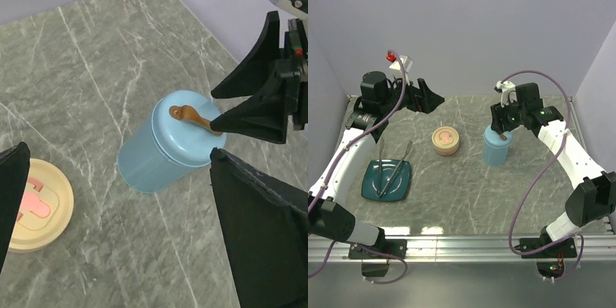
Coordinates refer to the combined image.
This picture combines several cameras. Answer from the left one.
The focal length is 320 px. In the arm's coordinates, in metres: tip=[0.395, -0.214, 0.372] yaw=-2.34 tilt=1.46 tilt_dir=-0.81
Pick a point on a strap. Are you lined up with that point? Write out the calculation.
Strap: pixel (188, 115)
Going straight down, the gripper lands at: (33, 258)
Gap right in the image ≈ 0.148 m
Gap up in the image ≈ 0.156 m
Image right, in the arm's axes = (cos(yaw), sin(yaw)) = (cos(-2.34), sin(-2.34)) = (-0.696, -0.718)
Image up, in the arm's axes = (-sin(yaw), cos(yaw)) = (0.718, -0.696)
Move = gap right · image right + gap up · image up = 0.148 · (-0.696, -0.718) + 0.156 · (0.718, -0.696) = (0.009, -0.215) m
Target = tip + move = (0.395, -0.214) + (0.009, -0.215) = (0.404, -0.429) m
Length of the move = √(0.009² + (-0.215)²) = 0.215 m
Lined up (within 0.02 m)? 0.215 ≥ 0.02, so no
